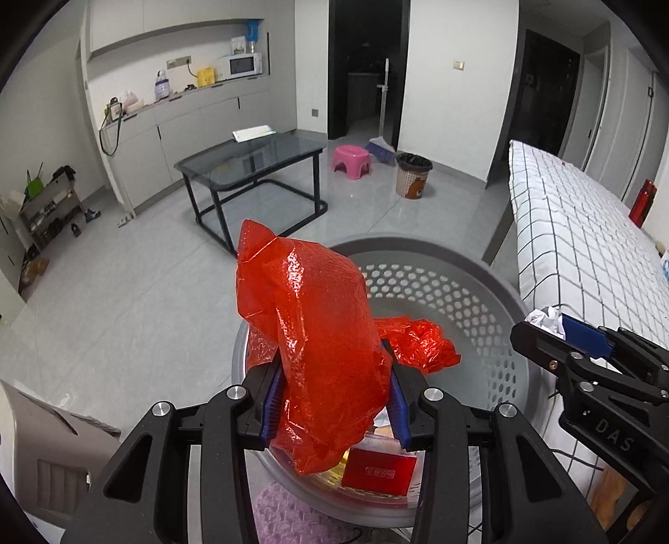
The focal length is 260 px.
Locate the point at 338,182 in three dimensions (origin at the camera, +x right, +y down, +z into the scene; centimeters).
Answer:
(2.3, -73.4, 182.9)

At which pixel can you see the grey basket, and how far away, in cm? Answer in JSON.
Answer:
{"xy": [472, 301], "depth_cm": 25.3}

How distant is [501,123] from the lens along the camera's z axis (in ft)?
4.869

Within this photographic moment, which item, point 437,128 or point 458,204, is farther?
point 437,128

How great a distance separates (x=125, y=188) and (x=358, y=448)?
220.4 centimetres

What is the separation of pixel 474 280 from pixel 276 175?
196.3 cm

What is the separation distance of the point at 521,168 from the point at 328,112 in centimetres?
246.5

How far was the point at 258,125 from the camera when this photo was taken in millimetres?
2182

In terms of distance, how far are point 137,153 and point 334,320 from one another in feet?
7.138

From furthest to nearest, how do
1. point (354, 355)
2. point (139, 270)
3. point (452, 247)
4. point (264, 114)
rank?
1. point (264, 114)
2. point (139, 270)
3. point (452, 247)
4. point (354, 355)

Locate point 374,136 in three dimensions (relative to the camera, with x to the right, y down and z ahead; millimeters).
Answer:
(448, -1646, 2597)

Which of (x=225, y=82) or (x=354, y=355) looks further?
(x=225, y=82)

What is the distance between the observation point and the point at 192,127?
161.8cm

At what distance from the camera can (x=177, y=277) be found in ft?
3.861

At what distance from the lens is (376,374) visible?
0.294ft

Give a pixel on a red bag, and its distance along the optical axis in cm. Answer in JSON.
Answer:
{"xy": [317, 347], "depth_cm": 8.0}

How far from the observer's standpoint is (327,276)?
0.092 m

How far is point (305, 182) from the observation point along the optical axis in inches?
71.20

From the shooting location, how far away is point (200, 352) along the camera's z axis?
91.8cm
